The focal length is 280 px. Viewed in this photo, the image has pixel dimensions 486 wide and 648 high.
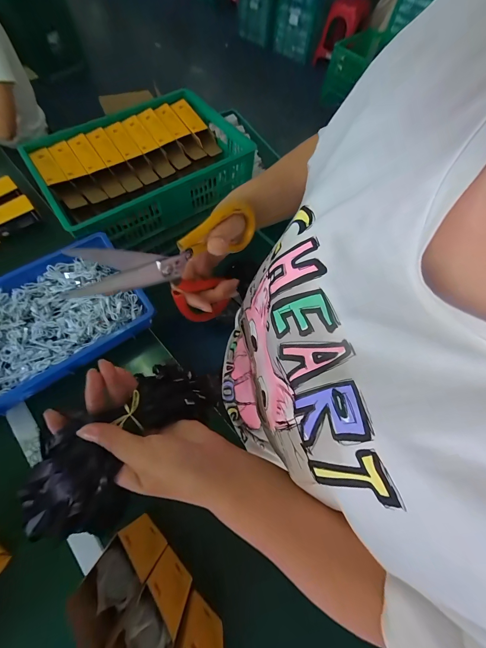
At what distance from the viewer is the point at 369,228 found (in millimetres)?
186

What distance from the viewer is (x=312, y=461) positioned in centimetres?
19.1

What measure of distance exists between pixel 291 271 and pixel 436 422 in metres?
0.124

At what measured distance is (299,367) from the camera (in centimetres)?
20.1

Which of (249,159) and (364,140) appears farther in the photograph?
(249,159)

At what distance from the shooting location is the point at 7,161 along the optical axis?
3.073 feet

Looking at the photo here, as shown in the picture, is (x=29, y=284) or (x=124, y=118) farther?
(x=124, y=118)

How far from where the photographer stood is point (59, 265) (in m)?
0.635

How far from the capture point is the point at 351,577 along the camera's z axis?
0.850 ft

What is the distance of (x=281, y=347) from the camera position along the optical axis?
216mm

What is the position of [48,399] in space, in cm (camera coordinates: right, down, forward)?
(-42.9, 16.5, 58.8)

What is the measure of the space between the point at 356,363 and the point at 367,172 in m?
0.128

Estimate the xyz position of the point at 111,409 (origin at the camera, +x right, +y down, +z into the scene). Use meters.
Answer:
(-0.120, 0.077, 0.248)

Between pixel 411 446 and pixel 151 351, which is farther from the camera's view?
pixel 151 351

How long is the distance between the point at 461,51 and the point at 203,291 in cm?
25.4

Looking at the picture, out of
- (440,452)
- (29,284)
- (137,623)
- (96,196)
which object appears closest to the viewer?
(440,452)

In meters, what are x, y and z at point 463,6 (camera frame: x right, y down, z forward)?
(0.134, -0.194, 0.169)

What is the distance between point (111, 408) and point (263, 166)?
173.1 centimetres

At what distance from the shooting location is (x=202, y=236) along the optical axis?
25.1cm

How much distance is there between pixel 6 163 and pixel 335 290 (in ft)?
4.350

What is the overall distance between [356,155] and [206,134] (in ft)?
3.282

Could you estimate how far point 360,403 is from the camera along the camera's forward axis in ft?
0.563

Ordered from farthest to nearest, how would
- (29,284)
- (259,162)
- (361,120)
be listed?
(259,162) → (29,284) → (361,120)
